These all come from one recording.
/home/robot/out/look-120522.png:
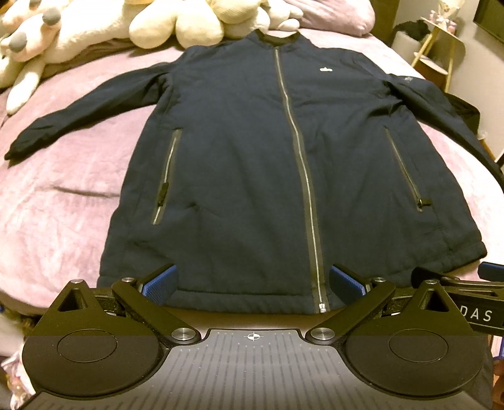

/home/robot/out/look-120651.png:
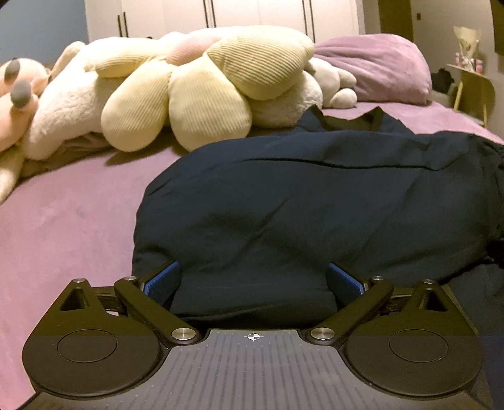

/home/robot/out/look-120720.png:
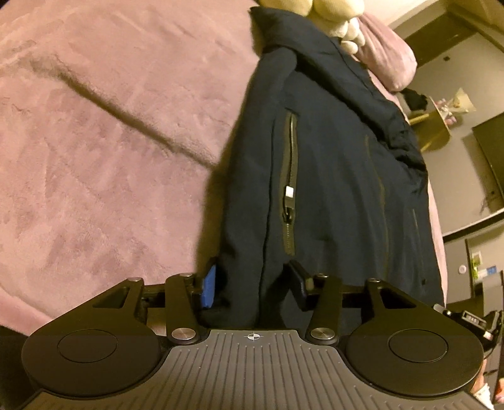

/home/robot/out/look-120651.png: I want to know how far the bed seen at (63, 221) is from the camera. Roughly 28.3 centimetres from the viewpoint.
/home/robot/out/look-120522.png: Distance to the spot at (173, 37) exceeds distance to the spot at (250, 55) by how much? The gap is 13.4 centimetres.
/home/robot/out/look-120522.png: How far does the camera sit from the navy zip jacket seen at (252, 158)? It's roughly 30.4 centimetres from the lens.
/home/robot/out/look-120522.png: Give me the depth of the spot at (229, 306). 21.6 centimetres.
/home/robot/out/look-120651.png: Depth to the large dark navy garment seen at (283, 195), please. Estimated at 17.1 centimetres.
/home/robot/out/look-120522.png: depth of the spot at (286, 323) Roughly 21.1 centimetres from the viewpoint.
